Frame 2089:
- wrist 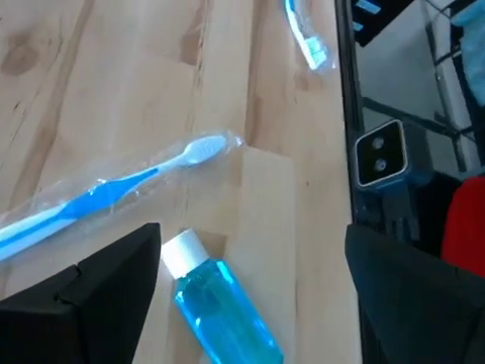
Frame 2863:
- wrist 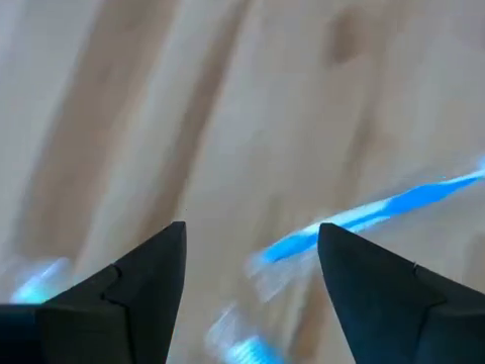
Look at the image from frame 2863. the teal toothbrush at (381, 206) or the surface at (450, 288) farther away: teal toothbrush at (381, 206)
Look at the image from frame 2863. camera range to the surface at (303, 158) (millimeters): 205
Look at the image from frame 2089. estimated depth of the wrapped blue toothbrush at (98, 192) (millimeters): 175
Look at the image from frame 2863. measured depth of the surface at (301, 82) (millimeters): 210
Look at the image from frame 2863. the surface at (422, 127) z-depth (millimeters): 219
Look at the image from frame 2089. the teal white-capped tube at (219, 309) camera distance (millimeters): 175
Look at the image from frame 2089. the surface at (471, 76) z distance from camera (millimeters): 1975
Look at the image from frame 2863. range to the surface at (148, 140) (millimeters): 193
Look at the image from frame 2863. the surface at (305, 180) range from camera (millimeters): 204
